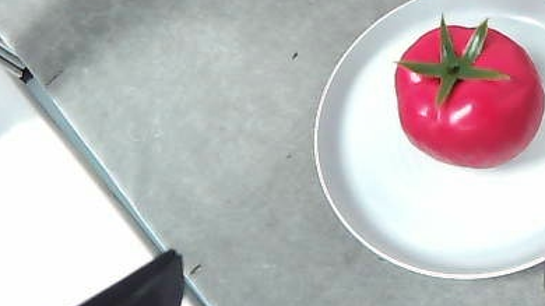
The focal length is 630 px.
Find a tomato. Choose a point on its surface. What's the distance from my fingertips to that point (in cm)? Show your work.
Where the fingertips would meet: pixel (369, 268), depth ≈ 12.3 cm
Tomato: pixel (470, 90), depth ≈ 31.8 cm
Ahead = object depth - fingertip depth = 31.8 - 12.3 = 19.5 cm
Right of the fingertips ≈ 5.2 cm
Down from the fingertips ≈ -4.3 cm
Straight-line distance = √(ahead² + right² + down²) = √(19.5² + 5.2² + (-4.3)²) = 20.6 cm
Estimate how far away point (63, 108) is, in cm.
49.3
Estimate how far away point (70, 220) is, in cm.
44.5
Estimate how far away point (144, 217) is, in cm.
42.6
